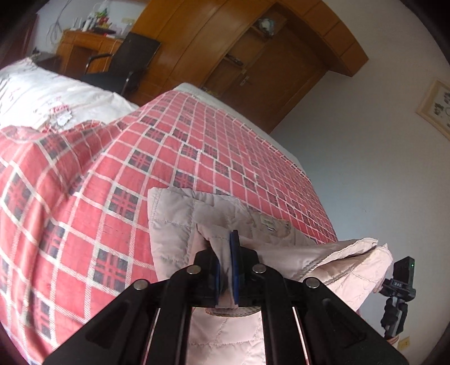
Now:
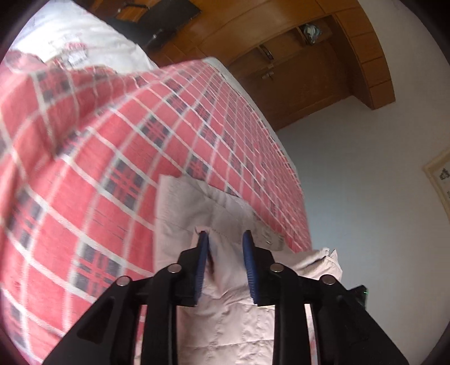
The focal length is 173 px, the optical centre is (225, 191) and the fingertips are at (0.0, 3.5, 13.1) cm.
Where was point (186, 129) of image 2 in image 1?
[167, 152]
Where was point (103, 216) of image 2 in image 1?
[110, 228]
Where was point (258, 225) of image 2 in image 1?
[255, 216]
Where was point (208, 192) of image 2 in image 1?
[193, 195]
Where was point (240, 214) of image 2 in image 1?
[231, 209]
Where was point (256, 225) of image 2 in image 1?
[253, 216]
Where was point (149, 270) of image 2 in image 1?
[151, 264]
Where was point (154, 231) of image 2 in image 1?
[149, 231]
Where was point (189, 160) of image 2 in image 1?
[174, 175]
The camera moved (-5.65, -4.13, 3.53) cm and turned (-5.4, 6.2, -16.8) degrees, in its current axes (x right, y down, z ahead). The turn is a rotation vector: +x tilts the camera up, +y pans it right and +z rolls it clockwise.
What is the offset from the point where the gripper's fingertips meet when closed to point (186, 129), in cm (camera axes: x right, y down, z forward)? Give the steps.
Match in image 1: (167, 152)
Lens distortion: small
With the camera's turn undone = (167, 152) rotated by (5.4, -6.2, 16.8) degrees = (161, 113)
Disparity in x = 161 - 186 = -25 px
Pixels from centre = 161 - 225 = -64 px
Depth = (focal length * move right - pixels from centre * move ahead) / disparity = (173 * (-5.65) - (-64) * 3.53) / (-25) = (-977.45 - (-225.92)) / (-25) = -751.53 / (-25) = 30.1 cm
Right of the camera ~ -7.2 cm
Down from the camera ~ -11.5 cm
Offset = (right, down, depth) - fingertips = (-7.2, -11.5, 30.1) - (0.0, 3.5, 13.1) = (-7.2, -15.0, 17.0) cm
Between the fingers? no
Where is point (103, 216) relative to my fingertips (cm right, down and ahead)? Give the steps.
Match in image 1: (110, 228)
Lens distortion: too large to triangulate
Estimated depth ~ 13.6 cm
Right of the camera ~ -11.8 cm
Down from the camera ~ 2.5 cm
Offset = (right, down, depth) - fingertips = (-11.8, 2.5, 13.6) - (0.0, 3.5, 13.1) = (-11.8, -1.0, 0.5) cm
Between the fingers? no
